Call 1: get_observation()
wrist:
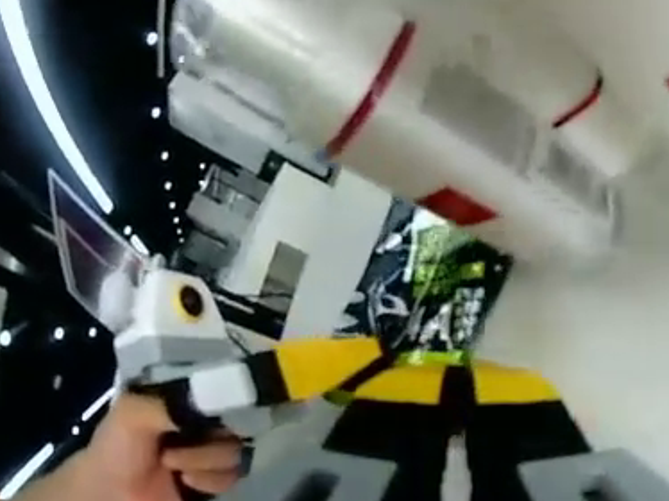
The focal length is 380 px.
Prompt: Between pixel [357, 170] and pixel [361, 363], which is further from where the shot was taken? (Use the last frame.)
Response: Pixel [361, 363]

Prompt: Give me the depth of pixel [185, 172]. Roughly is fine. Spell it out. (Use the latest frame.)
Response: Five hundred ten centimetres

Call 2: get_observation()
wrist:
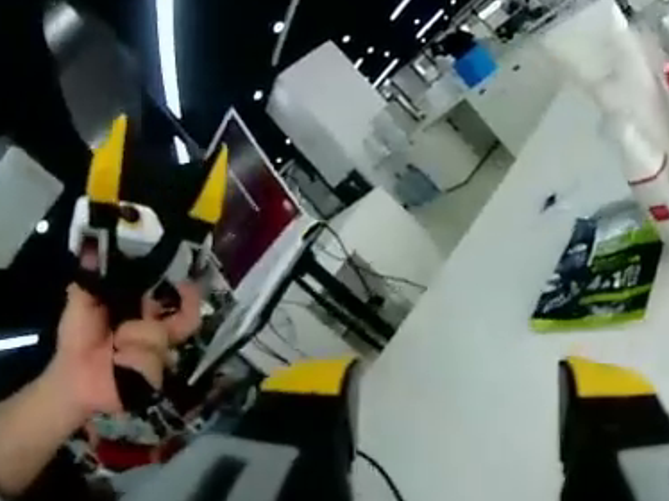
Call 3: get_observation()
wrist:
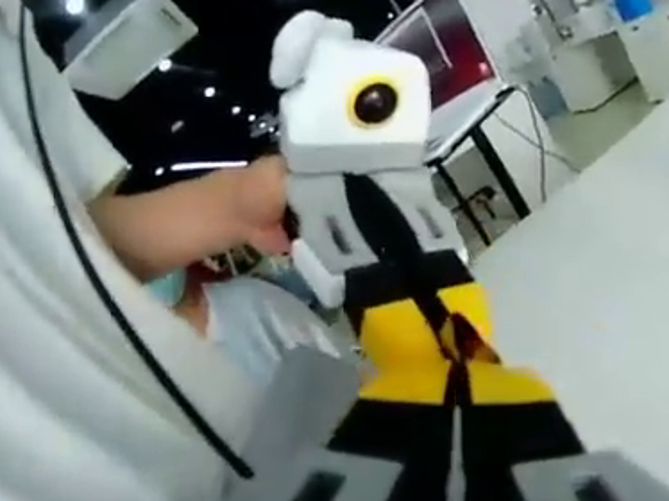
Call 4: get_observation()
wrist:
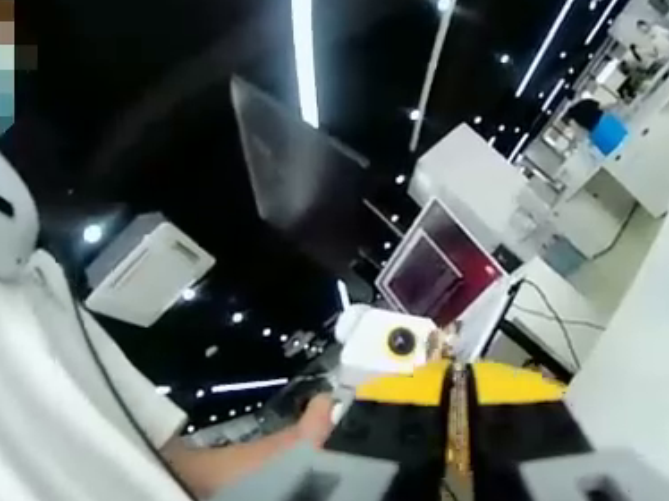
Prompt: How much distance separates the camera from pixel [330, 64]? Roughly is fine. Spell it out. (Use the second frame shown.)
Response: Four hundred fifty-two centimetres

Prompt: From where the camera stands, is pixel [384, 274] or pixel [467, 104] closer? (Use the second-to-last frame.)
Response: Pixel [384, 274]

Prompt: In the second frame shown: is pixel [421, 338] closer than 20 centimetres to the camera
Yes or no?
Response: No

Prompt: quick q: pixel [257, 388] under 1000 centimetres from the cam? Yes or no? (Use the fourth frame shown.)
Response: Yes

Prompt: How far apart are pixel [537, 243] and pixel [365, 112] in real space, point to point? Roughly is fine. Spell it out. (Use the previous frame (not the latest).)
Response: Thirty-nine centimetres

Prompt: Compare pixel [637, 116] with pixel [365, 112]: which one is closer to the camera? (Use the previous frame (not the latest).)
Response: Pixel [365, 112]

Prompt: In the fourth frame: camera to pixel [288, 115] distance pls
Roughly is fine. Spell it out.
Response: Sixty-seven centimetres

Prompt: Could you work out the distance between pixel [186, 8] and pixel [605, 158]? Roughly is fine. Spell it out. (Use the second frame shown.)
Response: Three hundred twenty-one centimetres

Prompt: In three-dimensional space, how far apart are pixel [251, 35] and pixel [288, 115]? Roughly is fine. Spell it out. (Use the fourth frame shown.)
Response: One hundred eighty-one centimetres

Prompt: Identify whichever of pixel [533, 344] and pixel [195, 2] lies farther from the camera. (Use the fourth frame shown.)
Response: Pixel [195, 2]

